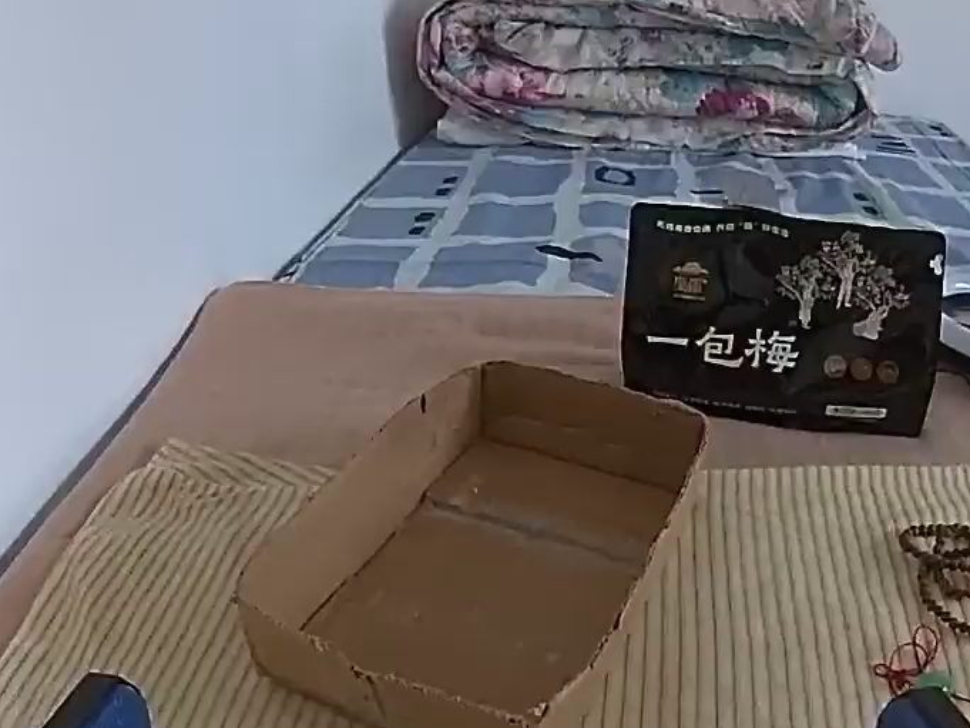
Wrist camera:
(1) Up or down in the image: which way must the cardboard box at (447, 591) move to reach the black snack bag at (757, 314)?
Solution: Up.
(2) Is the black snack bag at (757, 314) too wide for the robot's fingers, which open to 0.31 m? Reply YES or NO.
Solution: NO.
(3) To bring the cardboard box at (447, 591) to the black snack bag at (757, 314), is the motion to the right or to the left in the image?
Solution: Right.
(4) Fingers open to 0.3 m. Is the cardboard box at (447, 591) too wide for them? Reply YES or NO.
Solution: NO.
